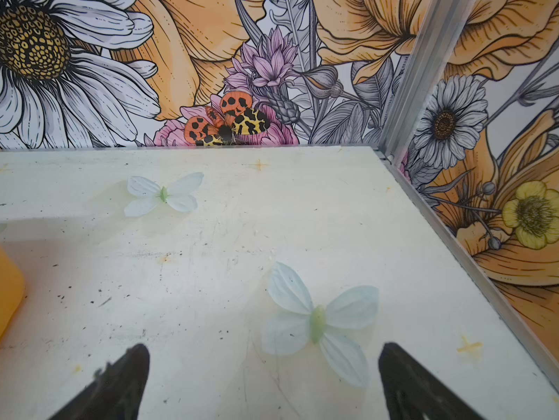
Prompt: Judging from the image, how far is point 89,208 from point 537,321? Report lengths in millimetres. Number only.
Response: 510

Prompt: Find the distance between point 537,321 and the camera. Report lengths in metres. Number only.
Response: 0.254

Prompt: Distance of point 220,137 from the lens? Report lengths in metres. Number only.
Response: 0.427

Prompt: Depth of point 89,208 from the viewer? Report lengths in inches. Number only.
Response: 10.8

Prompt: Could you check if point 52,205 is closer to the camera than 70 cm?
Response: Yep.

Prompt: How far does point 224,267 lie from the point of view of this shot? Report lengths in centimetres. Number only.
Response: 23.1

